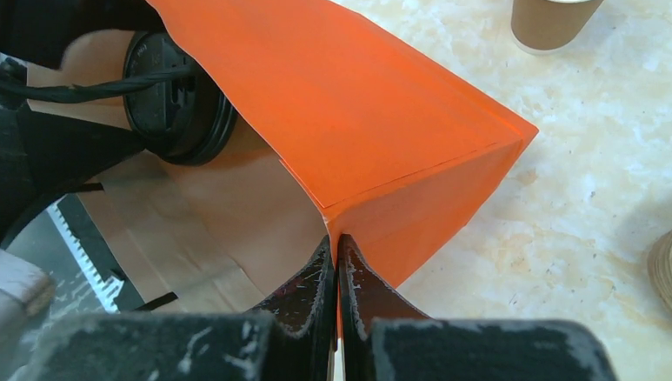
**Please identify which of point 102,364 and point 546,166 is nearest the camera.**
Point 102,364

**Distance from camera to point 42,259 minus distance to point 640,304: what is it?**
Around 154 mm

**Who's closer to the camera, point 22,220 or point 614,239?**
Point 22,220

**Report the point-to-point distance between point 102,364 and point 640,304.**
Around 396 mm

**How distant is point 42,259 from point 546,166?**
Around 574 mm

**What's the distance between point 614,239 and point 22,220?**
Around 412 mm

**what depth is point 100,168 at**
Around 204 mm

